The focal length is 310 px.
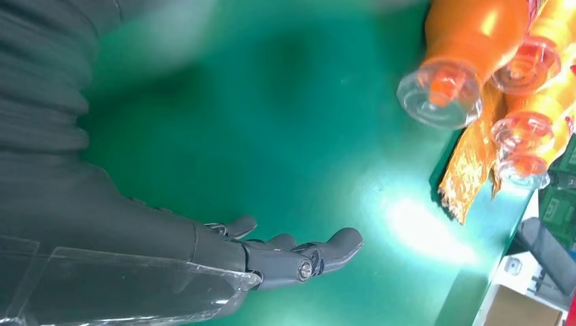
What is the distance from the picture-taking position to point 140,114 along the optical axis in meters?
0.149

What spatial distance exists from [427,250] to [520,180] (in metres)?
0.208

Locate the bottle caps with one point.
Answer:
[442,84]

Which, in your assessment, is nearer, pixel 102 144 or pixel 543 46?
pixel 102 144

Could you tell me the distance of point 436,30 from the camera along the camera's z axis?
9.95 inches

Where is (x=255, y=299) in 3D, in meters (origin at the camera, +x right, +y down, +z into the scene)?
(-0.025, 0.102, 0.227)

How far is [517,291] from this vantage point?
786 mm

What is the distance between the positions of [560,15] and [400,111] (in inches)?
8.48

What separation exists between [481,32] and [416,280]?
31.6cm

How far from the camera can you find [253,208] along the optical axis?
206 mm

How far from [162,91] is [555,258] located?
0.978 metres

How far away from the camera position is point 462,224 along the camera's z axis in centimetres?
46.2

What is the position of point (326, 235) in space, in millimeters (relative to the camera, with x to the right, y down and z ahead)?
(33, 62, 262)

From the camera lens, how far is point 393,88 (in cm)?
27.5

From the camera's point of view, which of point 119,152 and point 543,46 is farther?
point 543,46

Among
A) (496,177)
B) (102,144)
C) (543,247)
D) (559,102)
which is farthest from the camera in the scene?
(543,247)

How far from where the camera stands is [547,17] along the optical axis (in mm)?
324

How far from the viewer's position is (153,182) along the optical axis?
161mm
